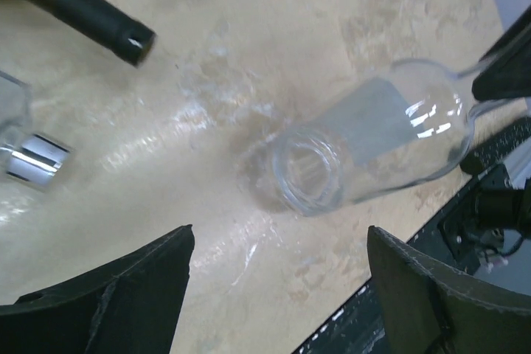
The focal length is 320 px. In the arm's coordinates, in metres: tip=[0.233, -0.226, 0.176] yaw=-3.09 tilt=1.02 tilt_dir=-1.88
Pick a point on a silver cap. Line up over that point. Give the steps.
Silver cap: pixel (37, 160)
Going straight down, the gripper lands at: (196, 218)
Offset right in the image ≈ -0.110 m
Offset up in the image ≈ 0.040 m
Image right, in the arm's axes = (cos(yaw), sin(yaw)) = (cos(-3.09), sin(-3.09)) = (-0.999, -0.052)
Image up, in the arm's axes = (-sin(yaw), cos(yaw)) = (0.052, -0.999)
Move = offset right × image right + offset up × image up = -0.110 × (-0.999, -0.052) + 0.040 × (0.052, -0.999) = (0.112, -0.034) m
Goal = tip + move = (0.233, -0.226) + (0.112, -0.034) = (0.345, -0.260) m
Distance to move = √(0.112² + (-0.034)²) = 0.117 m
Lined up before moving (within 0.02 m)? 0.117 ≥ 0.02, so no
